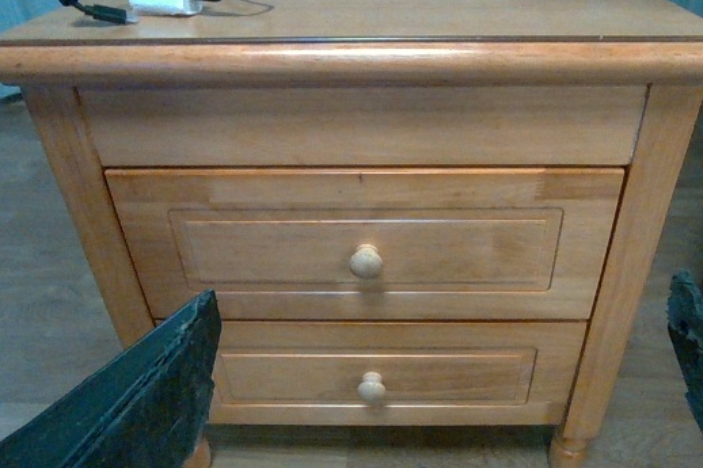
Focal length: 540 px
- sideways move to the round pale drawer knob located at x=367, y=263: 2.6 centimeters left
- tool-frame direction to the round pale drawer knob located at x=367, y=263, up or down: down
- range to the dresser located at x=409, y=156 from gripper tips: 28.1 centimeters
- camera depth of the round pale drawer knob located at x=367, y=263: 40.5 centimeters
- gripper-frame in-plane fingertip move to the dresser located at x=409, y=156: 0.4 centimeters right / 10.4 centimeters down
